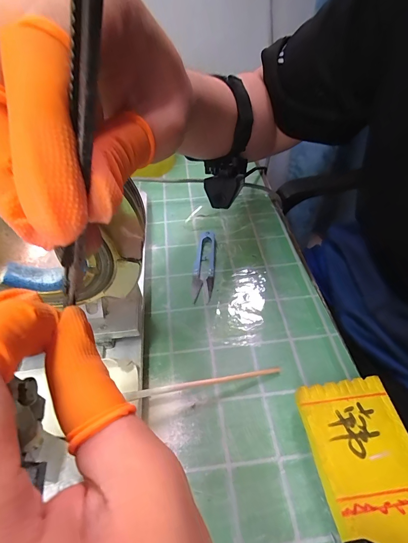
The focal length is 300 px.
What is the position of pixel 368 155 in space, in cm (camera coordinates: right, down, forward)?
(16.5, -11.6, 30.2)

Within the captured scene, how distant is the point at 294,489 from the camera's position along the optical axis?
213mm

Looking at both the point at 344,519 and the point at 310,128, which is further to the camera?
the point at 310,128

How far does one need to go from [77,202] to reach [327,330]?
0.900 feet

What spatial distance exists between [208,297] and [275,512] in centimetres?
18.8

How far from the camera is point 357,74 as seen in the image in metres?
0.27

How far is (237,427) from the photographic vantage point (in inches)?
9.54

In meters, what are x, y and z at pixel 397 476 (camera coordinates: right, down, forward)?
(0.127, 0.135, 0.198)

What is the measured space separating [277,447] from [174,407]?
8.7 centimetres

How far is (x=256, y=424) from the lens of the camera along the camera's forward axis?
9.58 inches

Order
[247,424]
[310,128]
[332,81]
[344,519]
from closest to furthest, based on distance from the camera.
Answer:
[344,519], [247,424], [332,81], [310,128]

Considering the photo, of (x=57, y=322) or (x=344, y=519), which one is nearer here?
(x=57, y=322)

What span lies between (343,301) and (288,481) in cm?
22.3

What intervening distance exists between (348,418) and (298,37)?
33.9cm

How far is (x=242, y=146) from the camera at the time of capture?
298mm

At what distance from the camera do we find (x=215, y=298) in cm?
32.5

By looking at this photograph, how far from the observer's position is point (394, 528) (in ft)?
0.59

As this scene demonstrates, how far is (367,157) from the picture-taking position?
303 mm

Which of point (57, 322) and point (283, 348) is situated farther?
point (283, 348)

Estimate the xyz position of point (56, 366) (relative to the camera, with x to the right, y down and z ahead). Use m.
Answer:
(-0.049, 0.032, 0.100)

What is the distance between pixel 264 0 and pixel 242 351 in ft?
1.83

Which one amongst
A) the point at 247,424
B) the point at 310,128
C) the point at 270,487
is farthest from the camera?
the point at 310,128

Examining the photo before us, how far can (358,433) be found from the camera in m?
0.21
